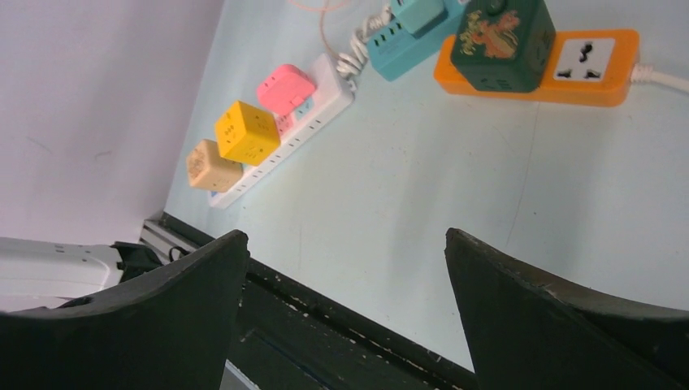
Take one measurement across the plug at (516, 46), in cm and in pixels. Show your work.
Actual size: about 7.5 cm
Endpoints: (454, 46), (551, 46)
Size in the image = 551 - 454 = 97 px
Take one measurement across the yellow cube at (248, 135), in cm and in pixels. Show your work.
Actual size: about 9.0 cm
Endpoints: (216, 123), (277, 147)
Size in the image = sqrt((277 - 216)^2 + (147 - 123)^2) = 66 px
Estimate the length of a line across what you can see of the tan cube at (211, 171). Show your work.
Actual size: about 7.5 cm
Endpoints: (190, 153), (230, 187)
Size in the image = sqrt((230 - 190)^2 + (187 - 153)^2) = 52 px
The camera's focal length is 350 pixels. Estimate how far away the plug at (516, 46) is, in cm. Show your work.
Distance from the camera = focal length * actual size / size in the image = 350 * 7.5 / 97 = 27.1 cm
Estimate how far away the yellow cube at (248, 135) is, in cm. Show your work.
Distance from the camera = focal length * actual size / size in the image = 350 * 9.0 / 66 = 47.7 cm
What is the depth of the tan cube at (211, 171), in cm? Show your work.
Distance from the camera = focal length * actual size / size in the image = 350 * 7.5 / 52 = 50.5 cm
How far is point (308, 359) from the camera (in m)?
0.417
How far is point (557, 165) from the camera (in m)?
0.294
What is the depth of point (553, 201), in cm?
29.1
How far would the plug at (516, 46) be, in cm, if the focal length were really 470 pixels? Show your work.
Distance from the camera = focal length * actual size / size in the image = 470 * 7.5 / 97 = 36.3 cm
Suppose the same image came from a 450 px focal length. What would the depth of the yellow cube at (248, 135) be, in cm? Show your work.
Distance from the camera = focal length * actual size / size in the image = 450 * 9.0 / 66 = 61.4 cm
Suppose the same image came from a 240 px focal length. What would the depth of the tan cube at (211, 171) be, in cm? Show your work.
Distance from the camera = focal length * actual size / size in the image = 240 * 7.5 / 52 = 34.6 cm
